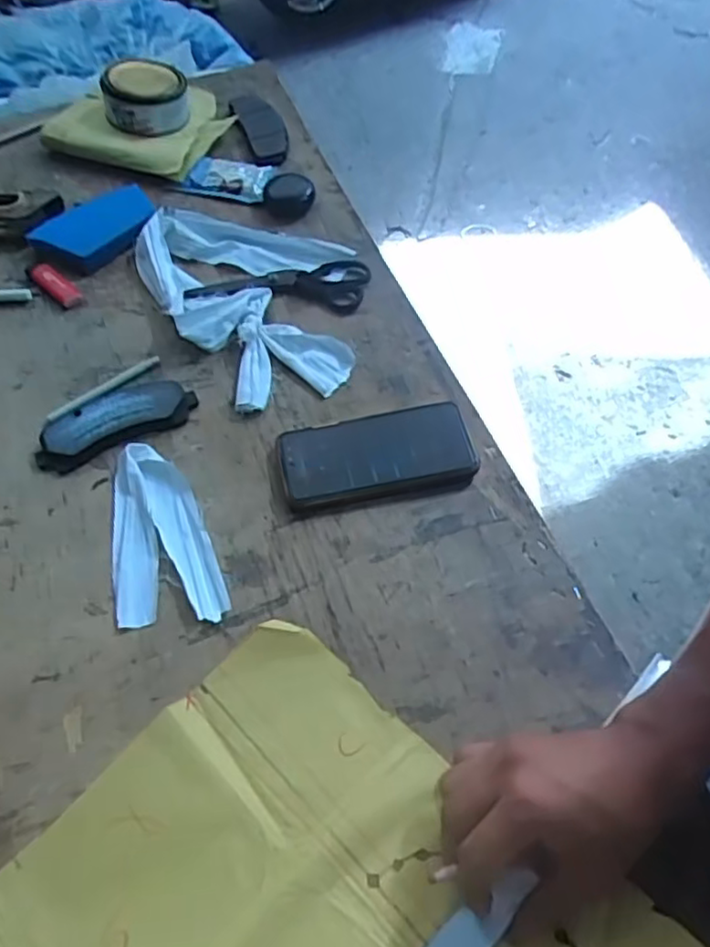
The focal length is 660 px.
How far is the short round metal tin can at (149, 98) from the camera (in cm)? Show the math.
Opposite edges: (102, 98), (188, 98)
True span across the view ≈ 10.9 cm
Apparent span = 188 − 102 = 86 px
Distance = focal length × true span / apparent span = 660 × 10.9 / 86 = 83.7 cm
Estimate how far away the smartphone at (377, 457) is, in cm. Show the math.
Opposite edges: (280, 478), (472, 442)
True span across the view ≈ 16.8 cm
Apparent span = √((472 − 280)² + (478 − 442)²) = 195 px
Distance = focal length × true span / apparent span = 660 × 16.8 / 195 = 56.9 cm
